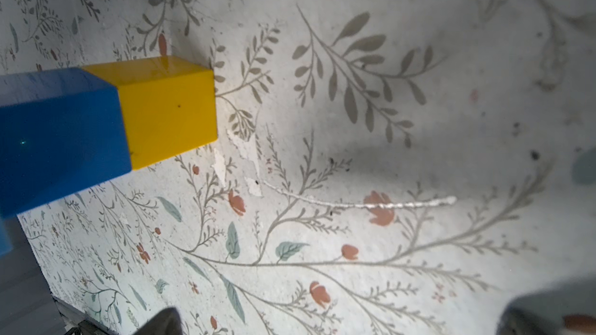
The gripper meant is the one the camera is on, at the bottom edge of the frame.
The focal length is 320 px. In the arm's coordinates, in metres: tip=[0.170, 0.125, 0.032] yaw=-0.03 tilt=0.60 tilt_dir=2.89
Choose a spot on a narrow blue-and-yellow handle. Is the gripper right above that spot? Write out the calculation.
Narrow blue-and-yellow handle: at (107, 120)
Going straight down, the gripper lands at: (386, 271)
Gap right in the picture ≈ -0.089 m
Gap up in the picture ≈ 0.049 m
Picture right, in the arm's axes = (cos(yaw), sin(yaw)) = (cos(-0.03), sin(-0.03)) = (1.000, -0.030)
Picture up, in the arm's axes = (-sin(yaw), cos(yaw)) = (0.030, 1.000)
Move = gap right × picture right + gap up × picture up = -0.089 × (1.000, -0.030) + 0.049 × (0.030, 1.000) = (-0.088, 0.052) m
New position = tip + move = (0.170, 0.125) + (-0.088, 0.052) = (0.082, 0.177) m
Distance to move = √((-0.088)² + 0.052²) = 0.102 m
Lined up (within 0.02 m)? 0.102 ≥ 0.02, so no
